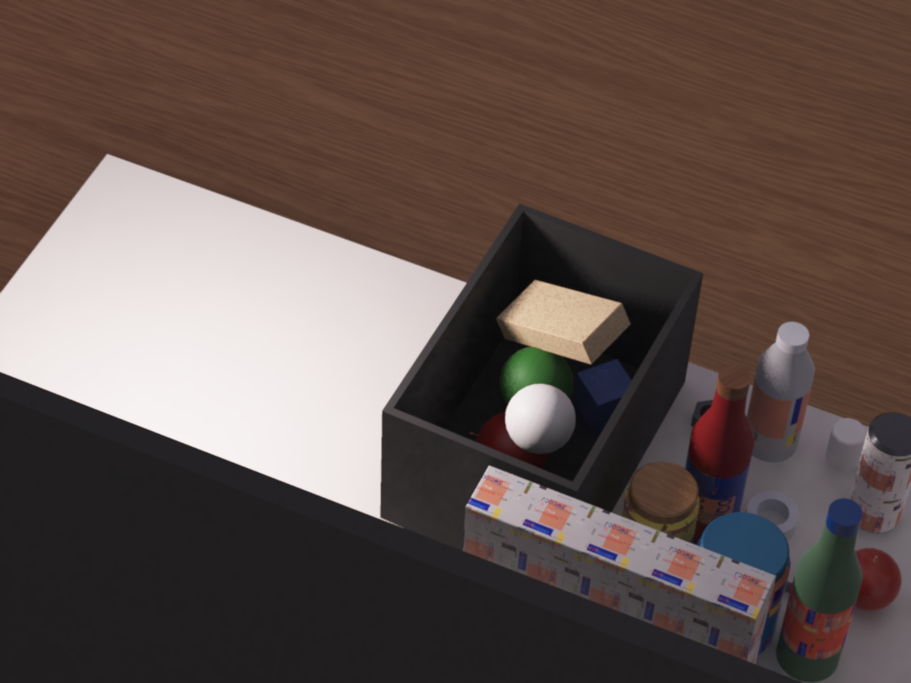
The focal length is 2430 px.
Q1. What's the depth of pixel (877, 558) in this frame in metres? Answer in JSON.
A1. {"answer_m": 2.31}

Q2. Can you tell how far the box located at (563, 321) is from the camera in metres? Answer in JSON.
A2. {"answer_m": 2.34}

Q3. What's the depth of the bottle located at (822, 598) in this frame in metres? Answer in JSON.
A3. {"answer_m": 2.18}

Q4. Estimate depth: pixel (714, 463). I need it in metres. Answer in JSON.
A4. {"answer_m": 2.28}

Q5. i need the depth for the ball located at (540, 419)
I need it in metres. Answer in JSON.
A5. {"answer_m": 2.29}

